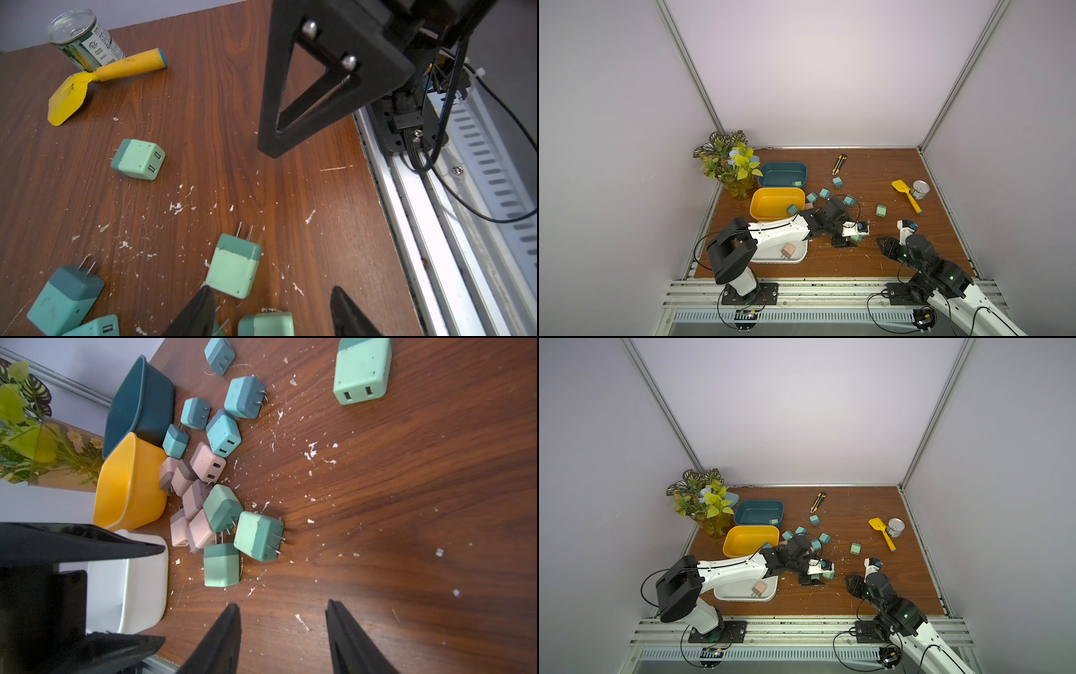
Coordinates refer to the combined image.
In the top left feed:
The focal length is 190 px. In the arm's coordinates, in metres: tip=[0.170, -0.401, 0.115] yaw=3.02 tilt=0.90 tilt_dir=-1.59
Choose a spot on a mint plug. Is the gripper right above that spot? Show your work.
Mint plug: pixel (233, 274)
Spot straight below the gripper: (282, 281)
Gap right in the picture ≈ -0.042 m
Gap up in the picture ≈ 0.007 m
Picture right, in the arm's axes = (cos(yaw), sin(yaw)) = (cos(3.02), sin(3.02)) = (-0.993, 0.121)
Picture up, in the arm's axes = (-sin(yaw), cos(yaw)) = (-0.121, -0.993)
Move = gap right × picture right + gap up × picture up = -0.042 × (-0.993, 0.121) + 0.007 × (-0.121, -0.993) = (0.041, -0.012) m
Target = tip + move = (0.170, -0.401) + (0.041, -0.012) = (0.211, -0.413) m
Length of the move = √(0.041² + (-0.012)²) = 0.043 m
Lined up (within 0.02 m)? 0.043 ≥ 0.02, so no
